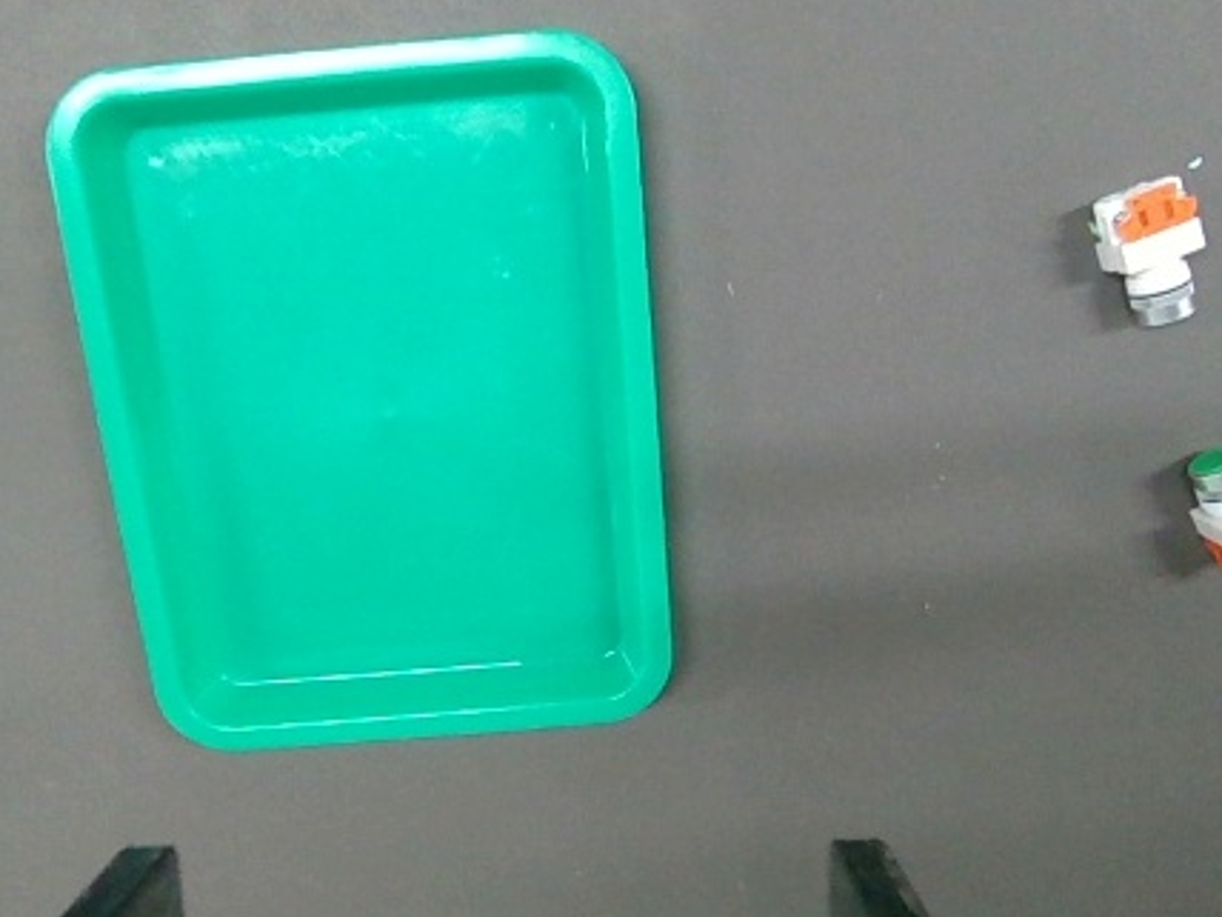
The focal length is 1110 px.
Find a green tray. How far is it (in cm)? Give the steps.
Position in the image: (358, 264)
Endpoints: (335, 52), (395, 735)
Size in the image = sqrt((395 - 335)^2 + (735 - 52)^2) = 686 px
Real size: about 33.0 cm
Depth = focal length * real size / size in the image = 1110 * 33.0 / 686 = 53.4 cm
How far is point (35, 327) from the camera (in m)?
0.54
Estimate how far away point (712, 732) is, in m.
0.60
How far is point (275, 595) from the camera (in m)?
0.58
